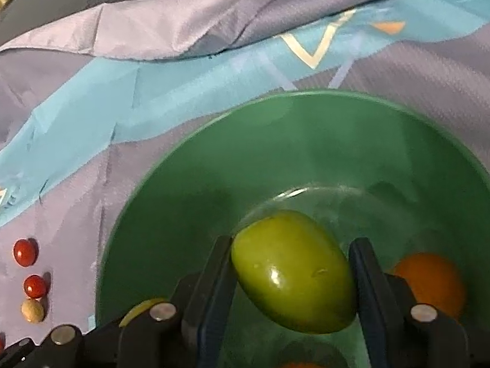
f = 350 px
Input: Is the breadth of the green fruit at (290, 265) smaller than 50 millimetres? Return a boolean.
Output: true
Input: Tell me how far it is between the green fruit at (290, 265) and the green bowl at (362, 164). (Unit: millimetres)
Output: Best guess: 121 millimetres.
